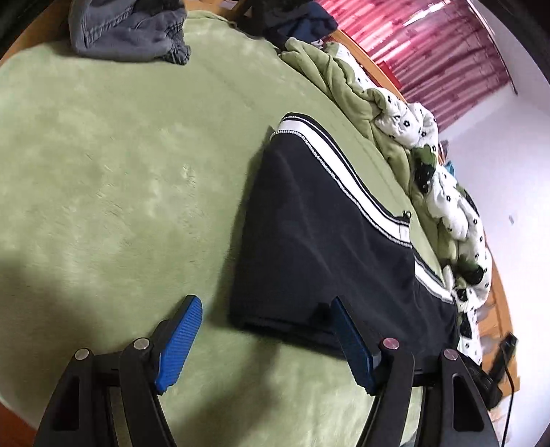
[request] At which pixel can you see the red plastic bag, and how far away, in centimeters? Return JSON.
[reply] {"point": null, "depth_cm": null}
